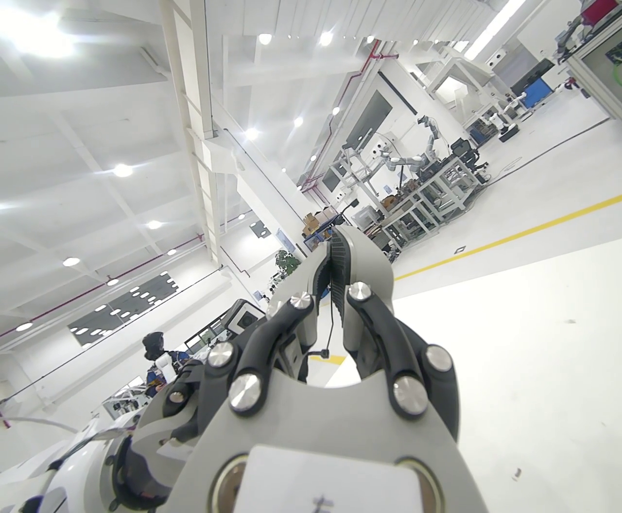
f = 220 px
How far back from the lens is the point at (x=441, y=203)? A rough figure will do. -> 157 in
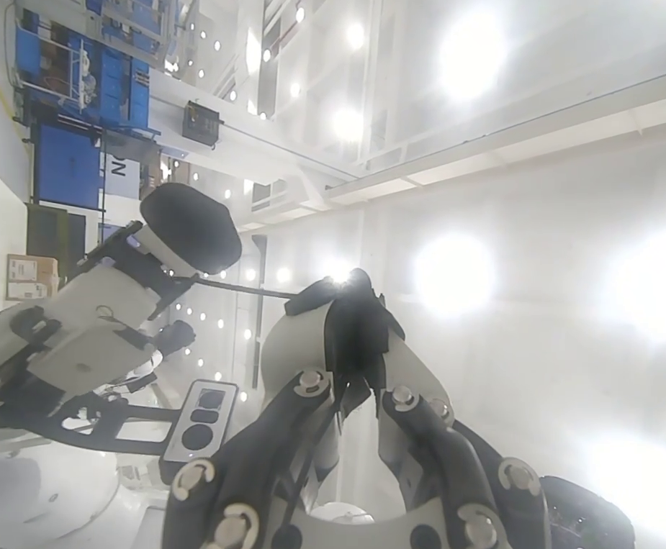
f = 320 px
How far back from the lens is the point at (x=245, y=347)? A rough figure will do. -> 215 in
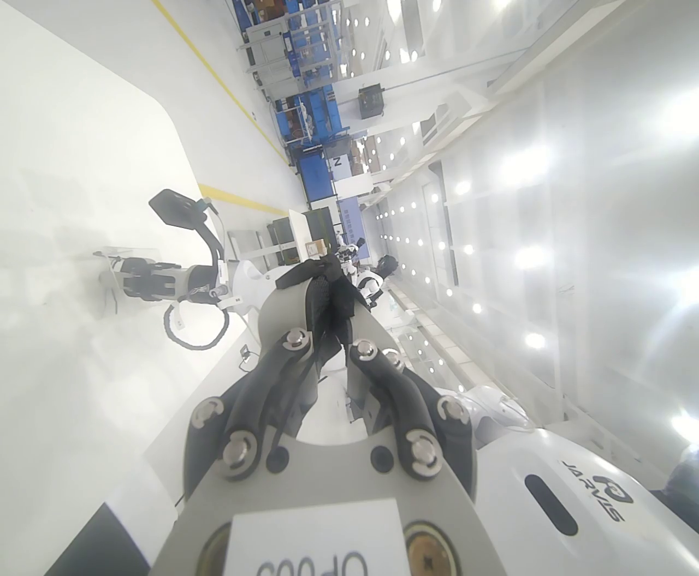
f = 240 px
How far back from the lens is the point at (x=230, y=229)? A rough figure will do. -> 85 in
